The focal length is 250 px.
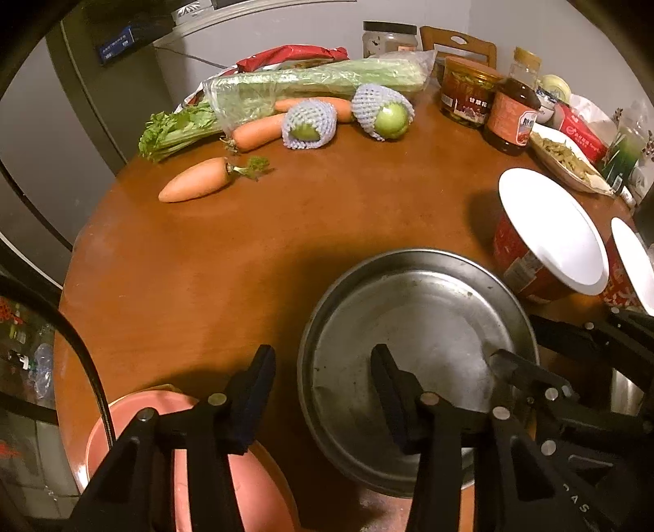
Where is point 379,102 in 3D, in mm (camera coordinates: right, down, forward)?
(54, -179, 194)

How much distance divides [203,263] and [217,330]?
0.060 meters

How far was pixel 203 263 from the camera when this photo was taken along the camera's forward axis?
0.180 metres

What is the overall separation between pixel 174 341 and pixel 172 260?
7.3 centimetres

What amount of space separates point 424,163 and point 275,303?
7.75 inches

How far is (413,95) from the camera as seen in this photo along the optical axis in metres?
0.251

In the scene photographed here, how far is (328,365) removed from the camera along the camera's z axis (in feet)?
0.419

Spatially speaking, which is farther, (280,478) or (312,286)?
(312,286)

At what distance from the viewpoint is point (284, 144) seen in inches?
9.14

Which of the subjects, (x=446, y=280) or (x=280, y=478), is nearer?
(x=280, y=478)

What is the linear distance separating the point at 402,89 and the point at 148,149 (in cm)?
33.7

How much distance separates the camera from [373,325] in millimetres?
138

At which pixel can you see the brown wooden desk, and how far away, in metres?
(245,254), 0.180 metres

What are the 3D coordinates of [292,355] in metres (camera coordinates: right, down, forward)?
(-0.019, 0.040, 0.142)

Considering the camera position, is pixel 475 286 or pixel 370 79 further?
pixel 370 79

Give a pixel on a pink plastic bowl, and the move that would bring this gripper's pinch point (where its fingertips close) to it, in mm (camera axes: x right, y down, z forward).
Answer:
(146, 401), offset (-95, 27, -32)

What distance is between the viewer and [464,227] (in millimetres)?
176

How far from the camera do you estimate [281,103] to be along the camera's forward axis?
23.4 cm

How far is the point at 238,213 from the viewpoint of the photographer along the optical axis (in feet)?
0.662
